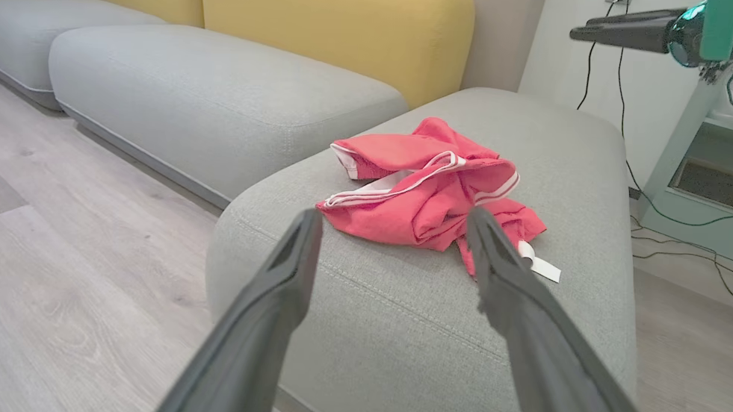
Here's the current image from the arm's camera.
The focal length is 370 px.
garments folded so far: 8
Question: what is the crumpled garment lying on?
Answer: it's lying on a grey upholstered seat.

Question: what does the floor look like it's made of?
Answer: light wood or wood-look planks

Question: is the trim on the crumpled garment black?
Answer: no, the trim on the garment is white.

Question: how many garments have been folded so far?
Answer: 8 garments have been folded so far.

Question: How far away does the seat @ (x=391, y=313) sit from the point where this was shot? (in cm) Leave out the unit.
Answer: 39.8

